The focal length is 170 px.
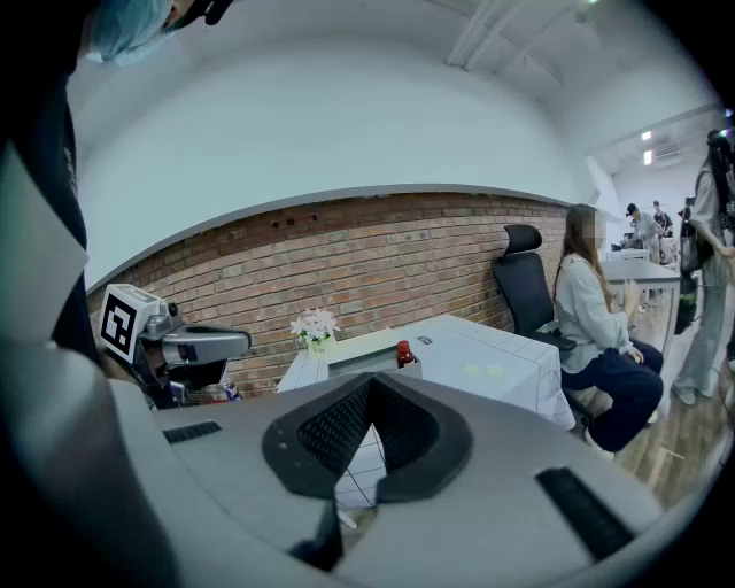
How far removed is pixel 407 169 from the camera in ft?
2.38

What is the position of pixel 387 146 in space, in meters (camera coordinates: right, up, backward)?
(0.091, 0.703, -0.701)

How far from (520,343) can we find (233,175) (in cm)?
130.3

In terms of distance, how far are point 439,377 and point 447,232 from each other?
80.4 cm

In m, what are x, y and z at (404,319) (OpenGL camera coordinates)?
(0.190, -0.155, -0.898)

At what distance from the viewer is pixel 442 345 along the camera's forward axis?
1.929 feet

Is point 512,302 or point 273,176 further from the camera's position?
point 512,302

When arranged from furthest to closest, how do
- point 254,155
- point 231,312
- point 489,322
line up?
1. point 489,322
2. point 231,312
3. point 254,155

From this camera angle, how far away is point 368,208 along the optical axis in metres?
0.84

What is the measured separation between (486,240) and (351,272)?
0.88 meters

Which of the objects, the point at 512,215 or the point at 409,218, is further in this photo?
the point at 512,215

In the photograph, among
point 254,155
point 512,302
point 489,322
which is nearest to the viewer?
point 254,155

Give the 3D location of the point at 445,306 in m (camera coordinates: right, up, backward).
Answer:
(0.431, -0.088, -0.936)

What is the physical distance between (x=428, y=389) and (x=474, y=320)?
1103mm

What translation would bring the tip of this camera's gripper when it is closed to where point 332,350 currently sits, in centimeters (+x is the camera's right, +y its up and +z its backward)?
(-11.7, -15.2, -45.8)

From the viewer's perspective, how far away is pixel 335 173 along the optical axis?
0.67 m

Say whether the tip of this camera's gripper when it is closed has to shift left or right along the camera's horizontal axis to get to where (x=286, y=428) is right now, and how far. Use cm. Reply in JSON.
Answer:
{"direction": "left", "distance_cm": 2.2}

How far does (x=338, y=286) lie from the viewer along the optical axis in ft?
2.74

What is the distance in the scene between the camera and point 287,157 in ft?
2.04

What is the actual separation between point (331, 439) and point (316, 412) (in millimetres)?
21

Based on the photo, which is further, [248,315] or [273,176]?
[248,315]

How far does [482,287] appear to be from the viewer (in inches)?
38.53

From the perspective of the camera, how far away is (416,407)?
0.07 meters

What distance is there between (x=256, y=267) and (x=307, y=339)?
461 mm

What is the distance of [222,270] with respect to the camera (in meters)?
0.73

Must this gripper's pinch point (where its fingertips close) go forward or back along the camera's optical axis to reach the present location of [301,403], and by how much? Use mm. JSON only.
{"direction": "back", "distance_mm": 40}

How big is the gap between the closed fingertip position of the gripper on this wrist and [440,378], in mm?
403
